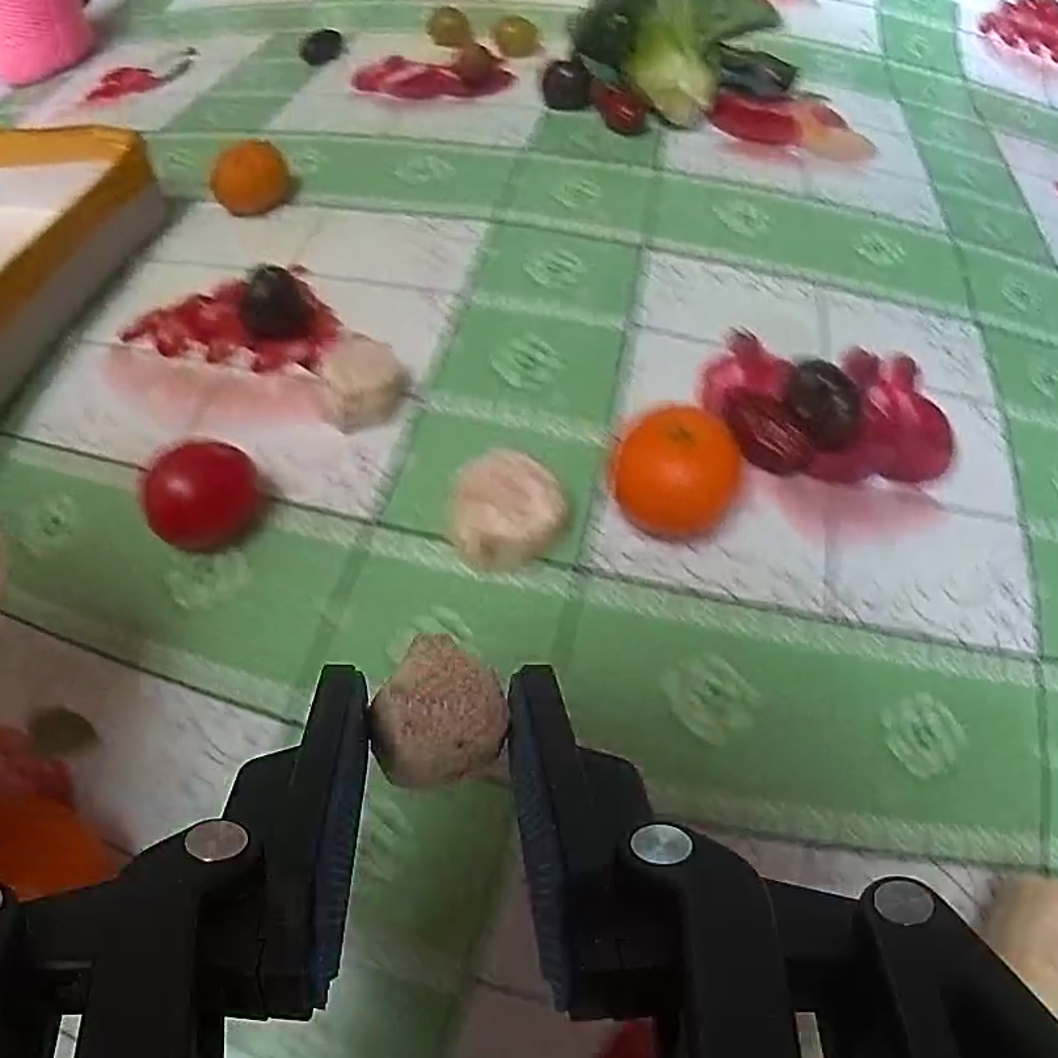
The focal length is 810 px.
Is the red tomato at (x=202, y=494) too wide to grasp if the fingers open to 6cm?
no

What horizontal direction, left or right, takes the smaller beige chunk to the red tomato at (x=202, y=494) in this picture?
left

To head to the red tomato at (x=202, y=494), should the smaller beige chunk move down or up in the image?
up

i need to know: does the smaller beige chunk go farther from the camera or closer to the camera when it's moved to the red tomato at (x=202, y=494)?
farther

